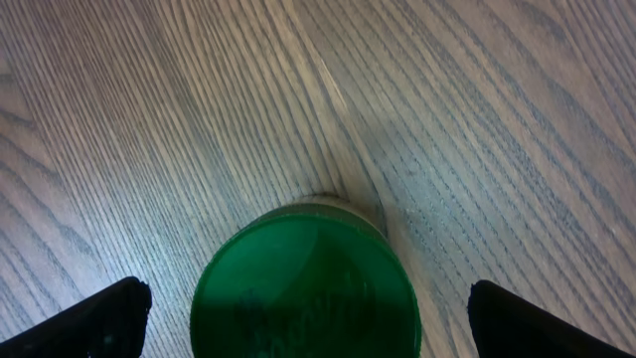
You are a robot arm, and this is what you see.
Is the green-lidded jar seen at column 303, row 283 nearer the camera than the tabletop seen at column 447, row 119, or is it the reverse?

The green-lidded jar

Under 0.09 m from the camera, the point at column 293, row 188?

No

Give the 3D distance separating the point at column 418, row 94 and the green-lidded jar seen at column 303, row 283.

125 mm

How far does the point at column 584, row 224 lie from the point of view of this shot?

165 mm

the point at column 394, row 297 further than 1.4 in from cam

Yes

